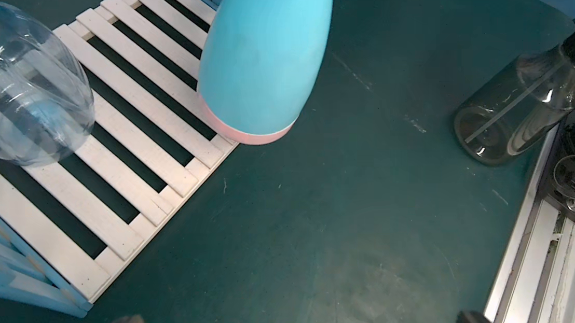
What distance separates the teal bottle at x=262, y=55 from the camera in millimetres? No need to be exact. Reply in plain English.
In this image, the depth of the teal bottle at x=262, y=55 is roughly 199 mm.
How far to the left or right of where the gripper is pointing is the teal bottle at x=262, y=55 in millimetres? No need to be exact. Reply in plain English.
With respect to the gripper tips, the lateral displacement of the teal bottle at x=262, y=55 is 23 mm to the left.
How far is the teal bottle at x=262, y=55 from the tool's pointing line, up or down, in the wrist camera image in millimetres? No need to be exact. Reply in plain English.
Looking through the wrist camera, the vertical separation between the gripper's forward line and the teal bottle at x=262, y=55 is 26 mm up.
